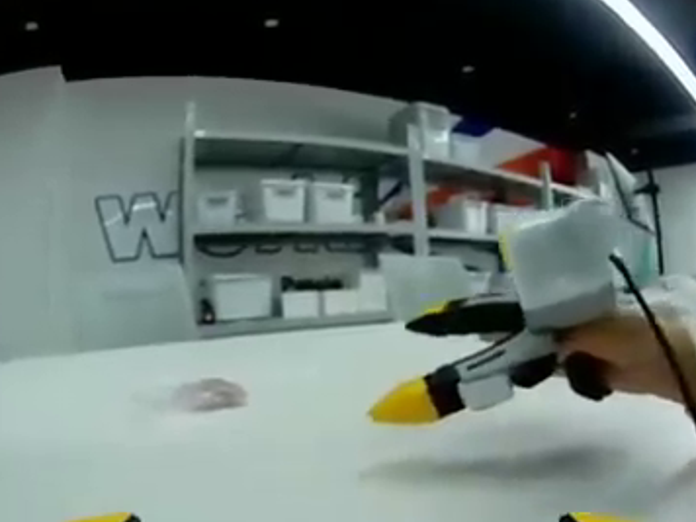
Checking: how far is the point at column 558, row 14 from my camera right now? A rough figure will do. 279cm.
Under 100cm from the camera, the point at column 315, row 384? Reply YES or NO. YES.
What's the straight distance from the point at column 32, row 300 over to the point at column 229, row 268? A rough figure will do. 137cm.
